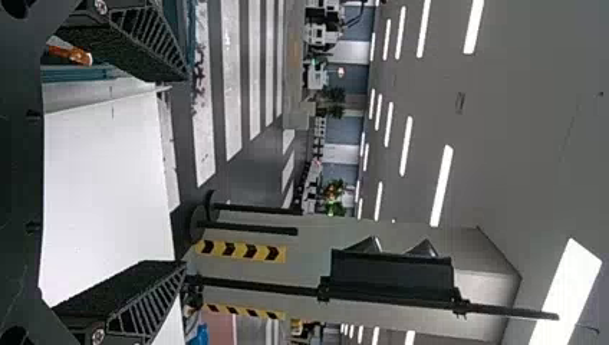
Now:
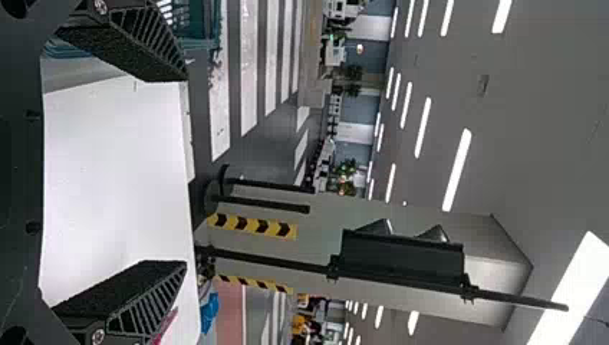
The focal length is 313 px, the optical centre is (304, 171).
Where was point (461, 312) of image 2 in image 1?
[456, 328]
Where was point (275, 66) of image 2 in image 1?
[258, 91]
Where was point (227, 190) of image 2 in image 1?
[213, 216]
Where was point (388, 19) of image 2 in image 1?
[366, 44]
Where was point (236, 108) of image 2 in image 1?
[220, 133]
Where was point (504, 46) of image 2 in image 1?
[476, 65]
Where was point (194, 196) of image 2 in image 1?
[179, 223]
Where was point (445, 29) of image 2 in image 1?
[421, 51]
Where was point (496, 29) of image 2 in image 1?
[467, 50]
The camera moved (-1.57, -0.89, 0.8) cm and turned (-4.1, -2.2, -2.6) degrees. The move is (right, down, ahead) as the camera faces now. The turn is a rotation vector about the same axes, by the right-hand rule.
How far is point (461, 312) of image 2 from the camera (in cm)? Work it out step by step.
In image 1: (456, 328)
Lens distortion: small
With the camera's turn undone = (456, 328) rotated by (4.1, 2.2, 2.6) degrees = (459, 310)
Disparity in x = 459 − 461 = -2 px, too small to triangulate
Estimated depth ≈ 272.9 cm
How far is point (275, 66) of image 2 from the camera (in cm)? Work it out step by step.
In image 1: (258, 91)
Lens distortion: small
With the camera's turn undone = (258, 91) rotated by (4.1, 2.2, 2.6) degrees = (274, 65)
Disparity in x = 274 − 275 = -1 px, too small to triangulate
Estimated depth ≈ 435.3 cm
